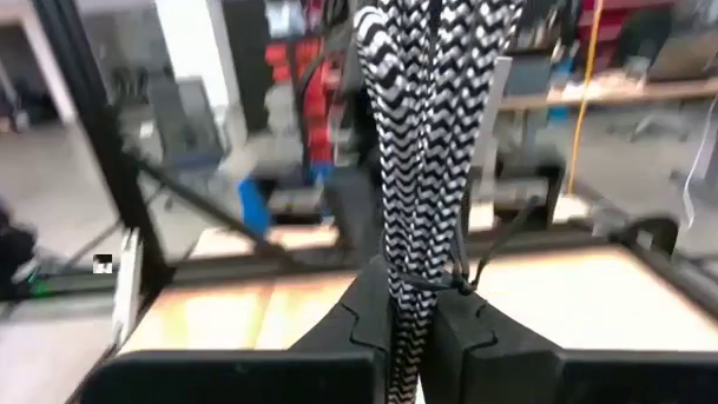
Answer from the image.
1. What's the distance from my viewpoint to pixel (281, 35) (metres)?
Around 2.583 metres.
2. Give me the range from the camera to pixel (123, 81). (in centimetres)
Somewhere near 436.3 centimetres.
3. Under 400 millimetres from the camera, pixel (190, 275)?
no
